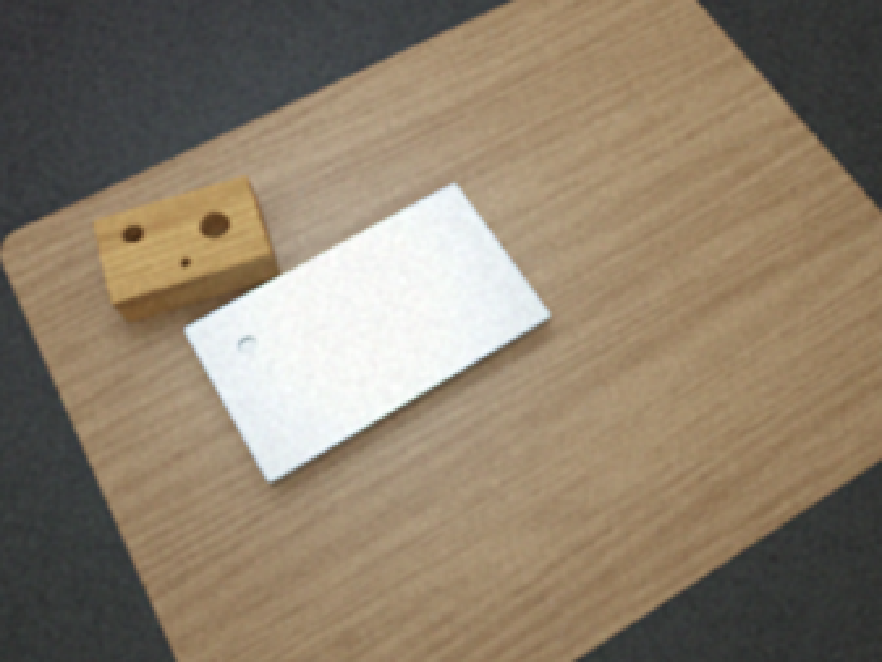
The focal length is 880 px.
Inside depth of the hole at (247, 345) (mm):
4
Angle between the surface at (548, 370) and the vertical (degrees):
90
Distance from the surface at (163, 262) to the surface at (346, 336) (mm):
74
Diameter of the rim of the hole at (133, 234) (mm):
8
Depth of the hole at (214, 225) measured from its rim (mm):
12
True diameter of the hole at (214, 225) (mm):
12
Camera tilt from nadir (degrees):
23
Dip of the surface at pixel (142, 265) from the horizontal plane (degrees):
0
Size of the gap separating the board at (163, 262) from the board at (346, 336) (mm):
5
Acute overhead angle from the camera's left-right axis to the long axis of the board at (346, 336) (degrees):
31
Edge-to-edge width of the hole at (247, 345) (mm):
8
